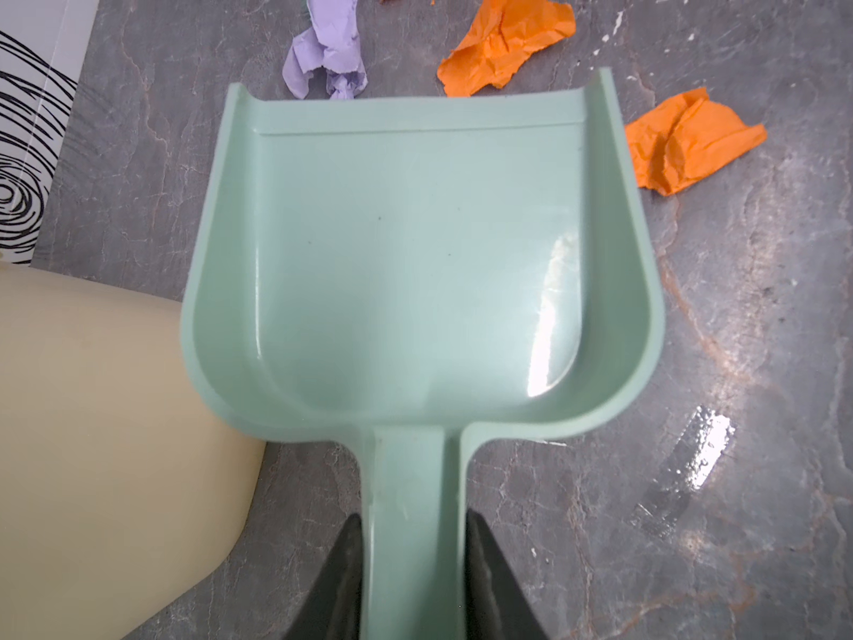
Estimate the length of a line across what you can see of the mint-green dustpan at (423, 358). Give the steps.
True size ≈ 12.9 cm
Opposite edges: (187, 368), (661, 349)
Size in the image = √((661 - 187)² + (368 - 349)²) = 474 px
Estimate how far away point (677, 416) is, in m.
0.191
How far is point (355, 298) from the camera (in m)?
0.132
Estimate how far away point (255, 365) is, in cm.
12.8
